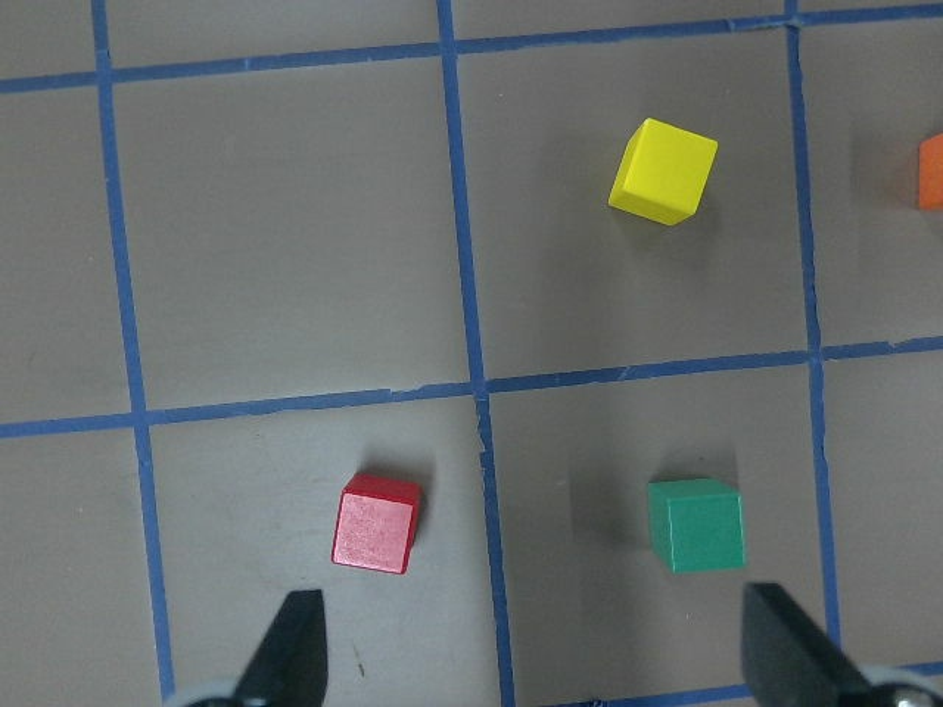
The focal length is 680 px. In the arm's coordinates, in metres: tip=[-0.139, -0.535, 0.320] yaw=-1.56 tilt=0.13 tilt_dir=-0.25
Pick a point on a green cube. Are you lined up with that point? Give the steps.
Green cube: pixel (696, 516)
Going straight down, the gripper lands at: (482, 444)
Offset right in the image ≈ 0.136 m
Offset up in the image ≈ -0.043 m
Image right, in the arm's axes = (cos(yaw), sin(yaw)) = (cos(-1.56), sin(-1.56)) = (0.011, -1.000)
Image up, in the arm's axes = (-sin(yaw), cos(yaw)) = (1.000, 0.011)
Move = offset right × image right + offset up × image up = 0.136 × (0.011, -1.000) + (-0.043) × (1.000, 0.011) = (-0.042, -0.136) m
New position = tip + move = (-0.139, -0.535) + (-0.042, -0.136) = (-0.181, -0.671) m
Length of the move = √((-0.042)² + (-0.136)²) = 0.142 m
Lined up (within 0.02 m)? 0.142 ≥ 0.02, so no
